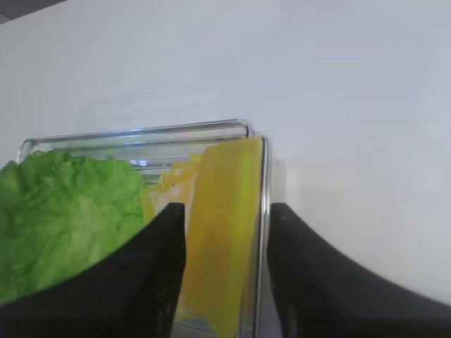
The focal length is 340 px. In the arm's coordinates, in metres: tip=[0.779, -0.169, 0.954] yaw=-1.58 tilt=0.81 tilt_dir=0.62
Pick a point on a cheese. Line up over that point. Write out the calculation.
Cheese: pixel (223, 232)
Spot straight below the gripper: (321, 237)
Offset right in the picture ~ -0.028 m
Offset up in the picture ~ 0.001 m
Picture right, in the arm's axes = (cos(yaw), sin(yaw)) = (cos(-1.58), sin(-1.58)) = (-0.009, -1.000)
Picture up, in the arm's axes = (-sin(yaw), cos(yaw)) = (1.000, -0.009)
Move = offset right * picture right + offset up * picture up = -0.028 * (-0.009, -1.000) + 0.001 * (1.000, -0.009) = (0.001, 0.028) m
Goal = tip + move = (0.779, -0.169) + (0.001, 0.028) = (0.780, -0.141) m
Distance to move = sqrt(0.001**2 + 0.028**2) = 0.028 m
Lined up to begin with (within 0.02 m)? 0.028 >= 0.02, so no
